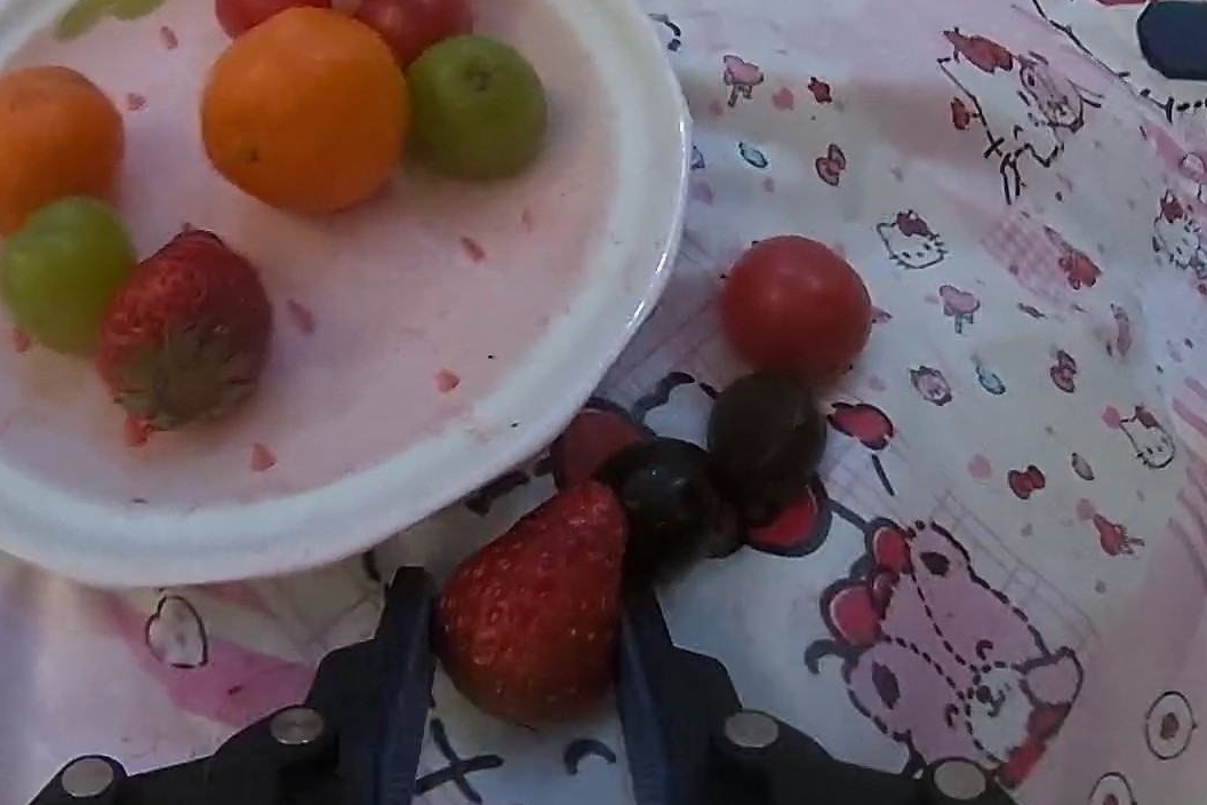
Input: What's the minimum gripper opening that fits around the strawberry at [530, 610]? No need to be exact.
Output: approx. 3 cm
Input: Tell which is farther away: the round cherry tomato at [791, 300] or the strawberry at [530, 610].
Output: the round cherry tomato
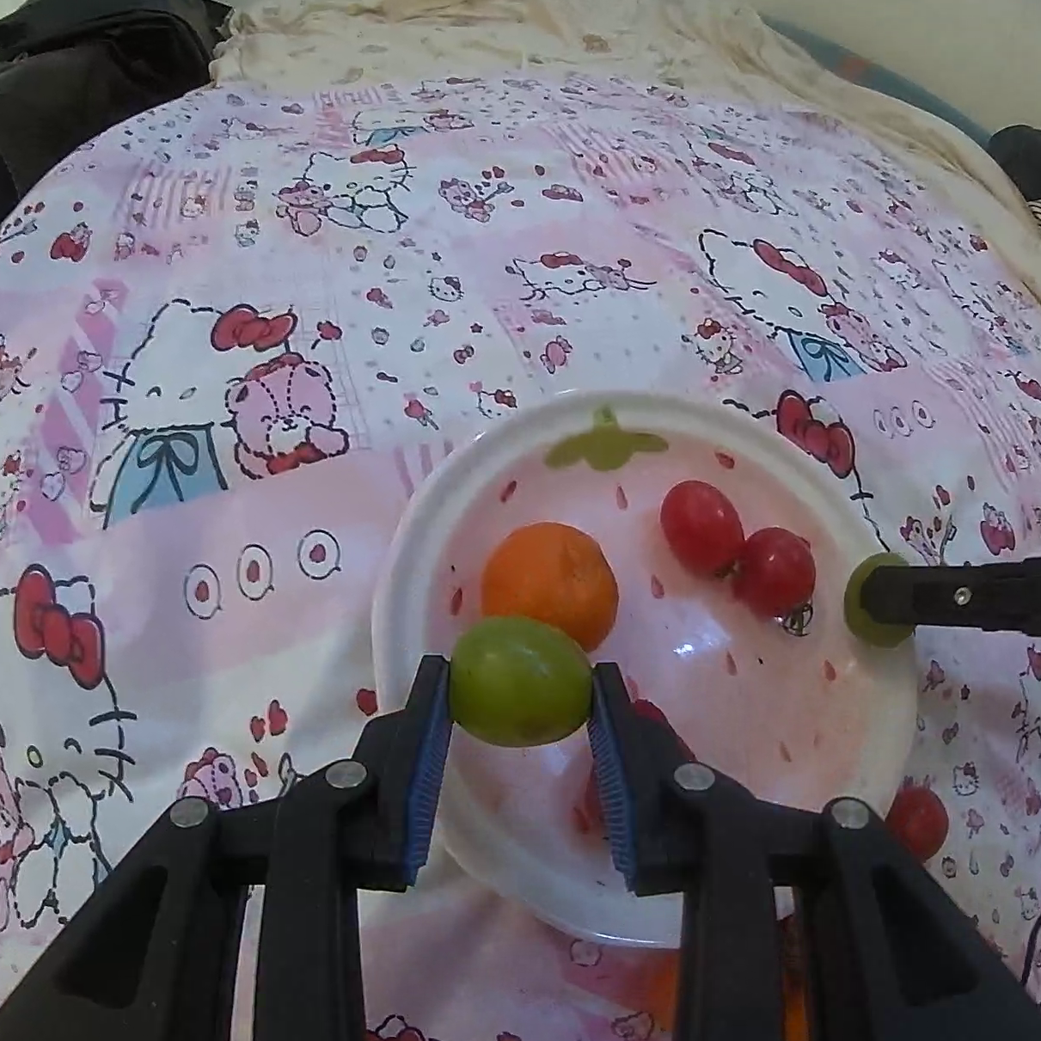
Input: What's the minimum gripper opening that fits around the green fruit at [520, 678]? No need to be exact.
Output: approx. 3 cm
Input: Tell which is farther away: the plate at [806, 717] or the green fruit at [520, 678].
Output: the plate
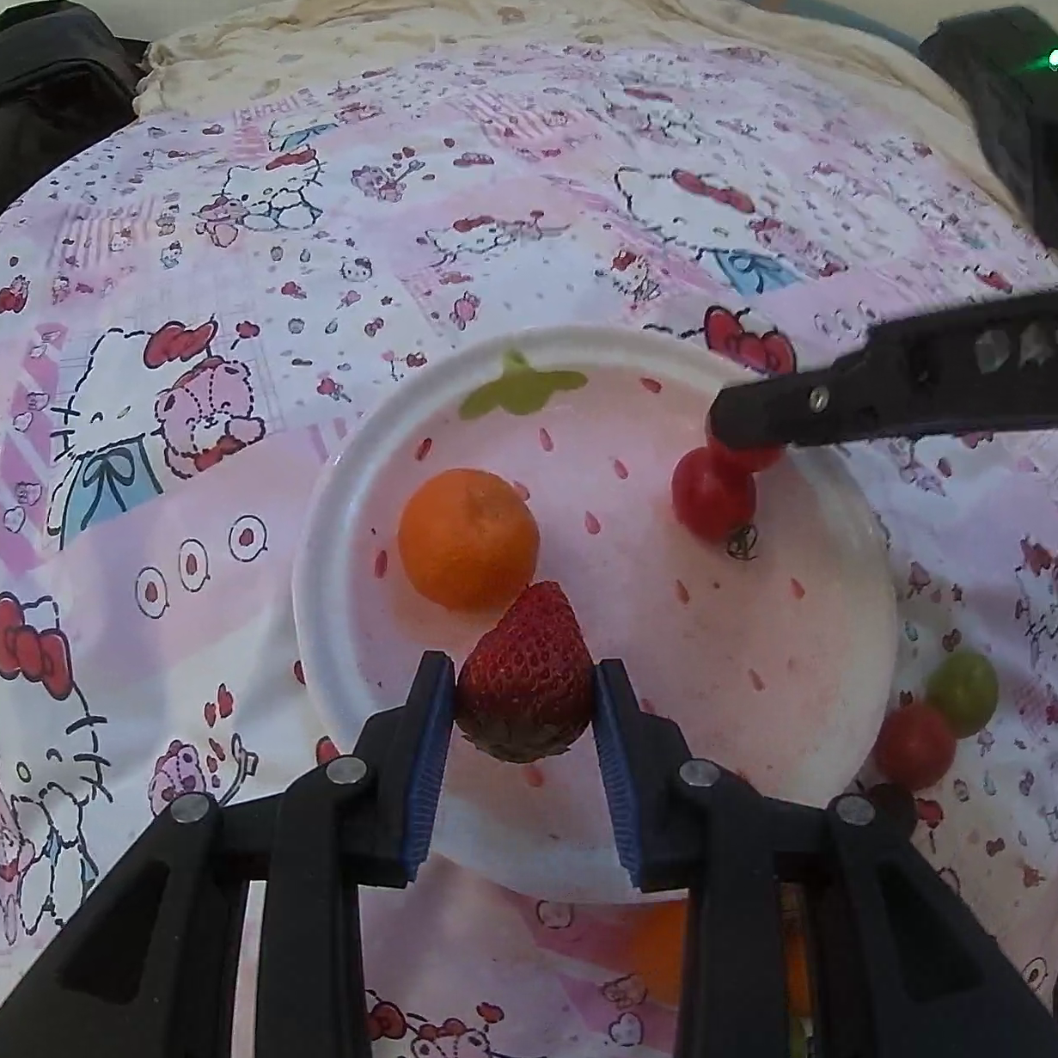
Input: Tell which is farther away: the white strawberry-print plate at [767, 655] or the strawberry at [523, 698].
Output: the white strawberry-print plate
